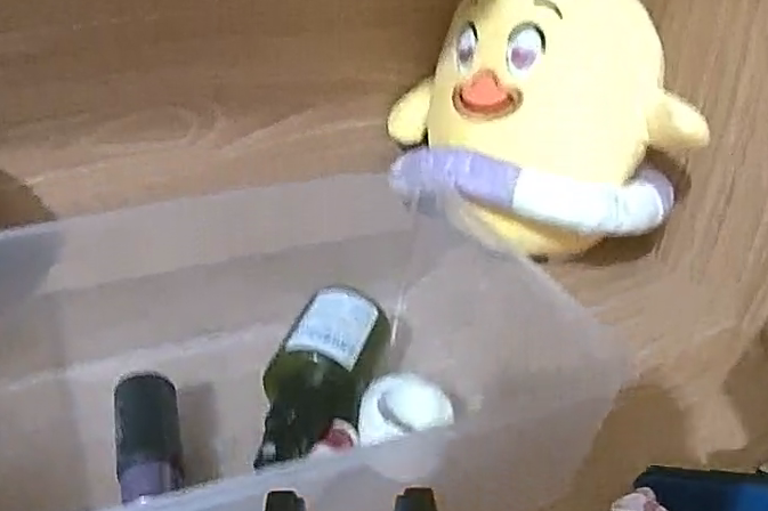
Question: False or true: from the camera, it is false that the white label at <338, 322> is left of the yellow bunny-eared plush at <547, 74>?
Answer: False

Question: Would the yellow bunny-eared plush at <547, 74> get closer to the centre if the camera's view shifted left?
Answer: No

